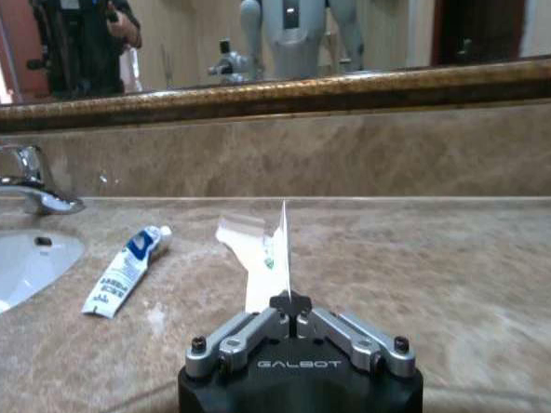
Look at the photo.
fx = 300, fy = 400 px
Measured from the camera, the white tube located at x=127, y=272 is 0.407 m away.
Of the spot at pixel x=435, y=113 and the spot at pixel x=102, y=321, the camera is farther from the spot at pixel x=435, y=113.
The camera depth at the spot at pixel x=238, y=262 is 0.446 m.
